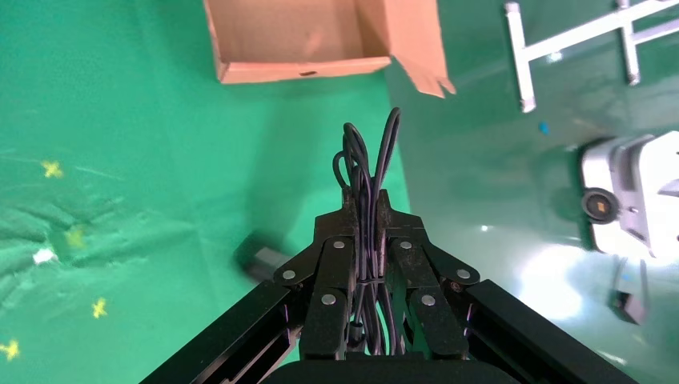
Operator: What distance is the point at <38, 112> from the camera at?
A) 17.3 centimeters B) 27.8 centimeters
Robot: B
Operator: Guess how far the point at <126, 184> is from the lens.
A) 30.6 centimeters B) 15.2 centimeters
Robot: A
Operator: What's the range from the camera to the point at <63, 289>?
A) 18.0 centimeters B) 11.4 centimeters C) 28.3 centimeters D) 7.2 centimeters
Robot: C
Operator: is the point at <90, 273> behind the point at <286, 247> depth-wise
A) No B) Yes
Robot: A
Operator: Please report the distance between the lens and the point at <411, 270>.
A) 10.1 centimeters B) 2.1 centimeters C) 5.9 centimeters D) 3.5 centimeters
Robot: A
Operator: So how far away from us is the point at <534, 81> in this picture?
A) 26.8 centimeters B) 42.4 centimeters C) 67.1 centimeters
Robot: C
